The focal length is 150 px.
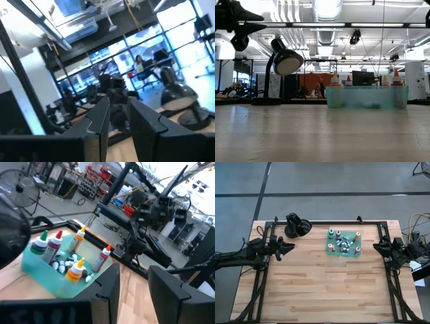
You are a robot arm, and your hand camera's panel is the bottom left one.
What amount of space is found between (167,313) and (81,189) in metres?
4.81

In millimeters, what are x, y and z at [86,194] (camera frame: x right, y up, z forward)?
(-621, 1483, 4527)

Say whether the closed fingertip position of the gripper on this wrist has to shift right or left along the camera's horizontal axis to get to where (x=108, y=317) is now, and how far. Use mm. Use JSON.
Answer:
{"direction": "left", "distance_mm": 21}

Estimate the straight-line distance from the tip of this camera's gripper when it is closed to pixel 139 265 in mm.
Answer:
688

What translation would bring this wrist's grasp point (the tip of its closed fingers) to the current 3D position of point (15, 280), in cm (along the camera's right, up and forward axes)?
(-23.6, -6.8, 25.1)

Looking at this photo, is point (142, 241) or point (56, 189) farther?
point (56, 189)

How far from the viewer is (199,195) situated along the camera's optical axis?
3613 mm

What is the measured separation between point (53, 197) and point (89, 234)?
3.58 metres

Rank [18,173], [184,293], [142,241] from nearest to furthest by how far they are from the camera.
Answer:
[184,293]
[142,241]
[18,173]

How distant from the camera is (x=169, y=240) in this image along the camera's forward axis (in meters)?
4.36

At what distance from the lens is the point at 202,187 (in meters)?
3.55

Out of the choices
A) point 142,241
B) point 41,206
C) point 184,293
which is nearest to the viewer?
point 184,293

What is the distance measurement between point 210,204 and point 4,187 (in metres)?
4.44

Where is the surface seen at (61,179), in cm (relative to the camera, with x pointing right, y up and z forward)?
(-113.2, 155.6, 372.2)

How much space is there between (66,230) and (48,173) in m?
3.31

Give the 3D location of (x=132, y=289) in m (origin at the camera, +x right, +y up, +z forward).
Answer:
(0.099, -0.187, 0.575)

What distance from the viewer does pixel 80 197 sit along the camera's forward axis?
482.4 cm

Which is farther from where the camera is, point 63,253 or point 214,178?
point 214,178

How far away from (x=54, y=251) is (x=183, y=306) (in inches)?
16.87

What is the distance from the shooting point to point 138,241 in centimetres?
67.9

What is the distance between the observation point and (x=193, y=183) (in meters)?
3.63

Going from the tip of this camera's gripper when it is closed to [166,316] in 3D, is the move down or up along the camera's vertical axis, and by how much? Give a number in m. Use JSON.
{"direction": "down", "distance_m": 0.017}

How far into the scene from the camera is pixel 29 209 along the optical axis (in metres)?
2.73

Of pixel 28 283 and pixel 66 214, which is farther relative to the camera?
pixel 66 214

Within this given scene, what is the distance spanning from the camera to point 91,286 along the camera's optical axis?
7.0 cm

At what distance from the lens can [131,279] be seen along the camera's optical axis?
642 mm

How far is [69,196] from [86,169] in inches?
38.29
